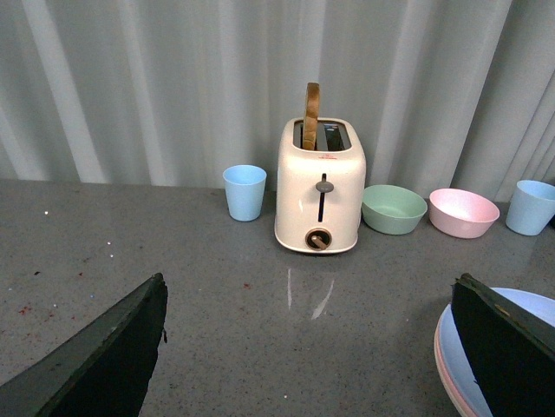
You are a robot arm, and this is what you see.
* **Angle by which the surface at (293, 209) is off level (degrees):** 89
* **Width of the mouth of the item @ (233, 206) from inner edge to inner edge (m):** 0.074
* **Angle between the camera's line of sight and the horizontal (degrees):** 30
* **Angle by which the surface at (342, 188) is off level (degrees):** 88
